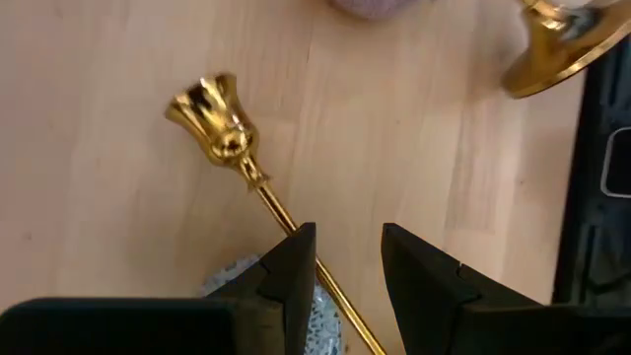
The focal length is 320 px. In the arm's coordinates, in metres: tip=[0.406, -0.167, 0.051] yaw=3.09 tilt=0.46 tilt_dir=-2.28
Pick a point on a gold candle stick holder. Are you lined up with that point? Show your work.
Gold candle stick holder: at (219, 124)
Going straight down, the gripper lands at: (307, 219)
Gap right in the picture ≈ -0.043 m
Gap up in the picture ≈ 0.044 m
Picture right, in the arm's axes = (cos(yaw), sin(yaw)) = (cos(3.09), sin(3.09)) = (-0.999, 0.052)
Picture up, in the arm's axes = (-sin(yaw), cos(yaw)) = (-0.052, -0.999)
Move = gap right · picture right + gap up · picture up = -0.043 · (-0.999, 0.052) + 0.044 · (-0.052, -0.999) = (0.041, -0.046) m
New position = tip + move = (0.406, -0.167) + (0.041, -0.046) = (0.447, -0.213) m
Distance to move = √(0.041² + (-0.046)²) = 0.062 m
Lined up (within 0.02 m)? 0.062 ≥ 0.02, so no
